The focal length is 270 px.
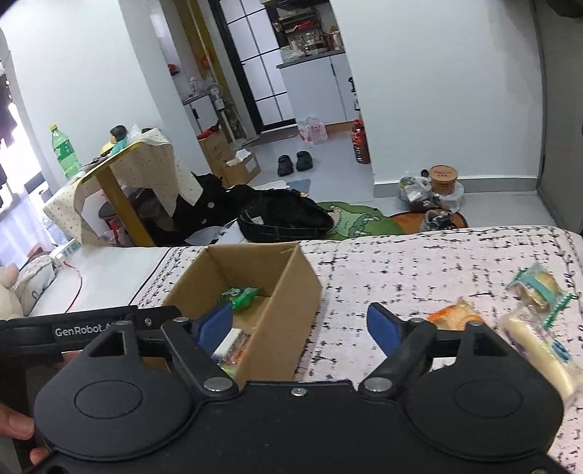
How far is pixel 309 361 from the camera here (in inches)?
11.34

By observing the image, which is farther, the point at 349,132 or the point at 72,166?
the point at 349,132

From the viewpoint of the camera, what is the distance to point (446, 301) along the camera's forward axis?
0.28m

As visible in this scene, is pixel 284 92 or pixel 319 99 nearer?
pixel 319 99

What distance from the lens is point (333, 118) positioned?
2326mm

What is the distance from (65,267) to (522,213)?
78.30 inches

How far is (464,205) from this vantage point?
1109 millimetres

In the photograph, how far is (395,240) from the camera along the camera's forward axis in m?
0.39

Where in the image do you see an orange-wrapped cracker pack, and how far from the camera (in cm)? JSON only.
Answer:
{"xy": [456, 312], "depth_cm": 24.4}

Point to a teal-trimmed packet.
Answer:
[539, 288]

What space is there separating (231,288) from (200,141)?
1.69 meters

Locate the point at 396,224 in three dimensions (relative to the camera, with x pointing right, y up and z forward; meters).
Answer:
(0.427, 0.067, 1.134)

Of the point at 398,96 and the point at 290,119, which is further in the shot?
the point at 290,119

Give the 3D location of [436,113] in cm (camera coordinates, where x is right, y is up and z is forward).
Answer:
(61.7, 56.7, 101.5)

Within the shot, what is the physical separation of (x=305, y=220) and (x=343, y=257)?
0.75 meters

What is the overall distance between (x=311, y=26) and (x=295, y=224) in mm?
2257

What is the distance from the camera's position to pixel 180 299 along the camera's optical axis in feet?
1.06

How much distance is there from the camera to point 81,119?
1270 millimetres

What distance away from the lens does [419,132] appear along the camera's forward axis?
110.5 centimetres
